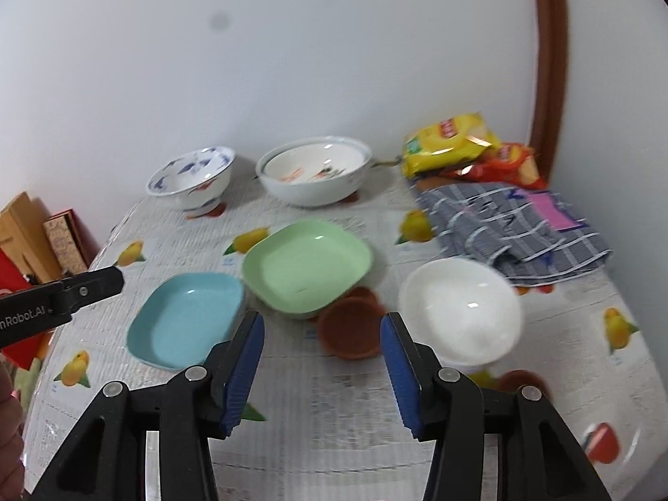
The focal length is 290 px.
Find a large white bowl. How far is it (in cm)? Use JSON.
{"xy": [315, 171], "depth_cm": 55.6}
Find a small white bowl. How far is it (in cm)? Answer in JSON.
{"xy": [197, 193], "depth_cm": 45.0}
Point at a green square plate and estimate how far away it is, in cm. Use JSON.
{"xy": [310, 262], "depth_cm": 38.7}
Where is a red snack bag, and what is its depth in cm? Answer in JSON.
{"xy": [511, 163], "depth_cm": 42.4}
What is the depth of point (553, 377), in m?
0.211
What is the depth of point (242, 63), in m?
0.463
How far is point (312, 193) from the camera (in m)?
0.435
